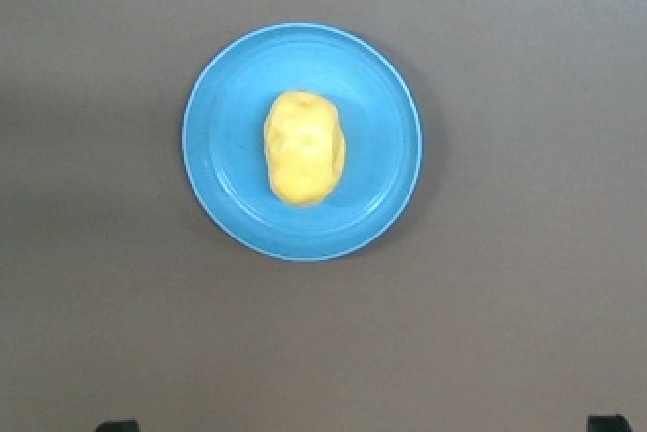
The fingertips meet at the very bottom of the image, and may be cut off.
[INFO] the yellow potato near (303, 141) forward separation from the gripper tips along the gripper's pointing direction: 0.432 m
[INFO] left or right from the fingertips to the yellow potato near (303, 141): Left
